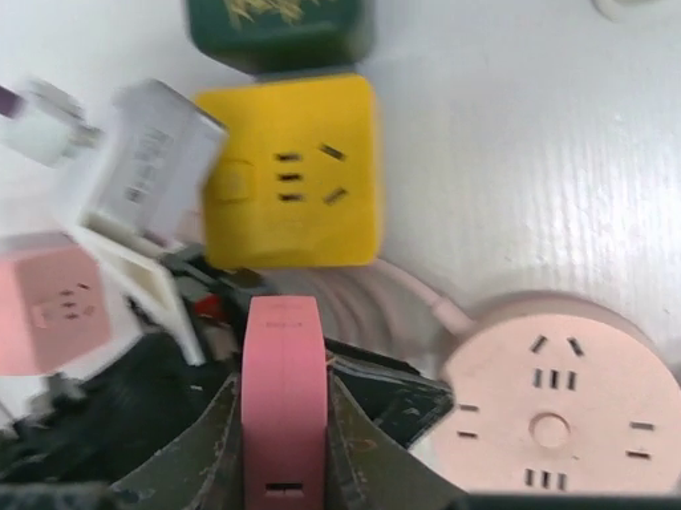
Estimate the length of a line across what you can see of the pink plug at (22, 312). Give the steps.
Real size ≈ 6.2 cm
Endpoints: (9, 251), (35, 373)
Apparent size = √((35 − 9)² + (373 − 251)²) = 125 px
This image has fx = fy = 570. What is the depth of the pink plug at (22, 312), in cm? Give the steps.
Distance = focal length × real size / apparent size = 570 × 6.2 / 125 = 28.3 cm
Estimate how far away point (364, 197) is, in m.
0.184
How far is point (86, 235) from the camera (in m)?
0.149
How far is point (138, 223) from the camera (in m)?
0.155
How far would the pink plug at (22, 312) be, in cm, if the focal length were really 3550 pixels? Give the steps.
Distance = focal length × real size / apparent size = 3550 × 6.2 / 125 = 176.1 cm
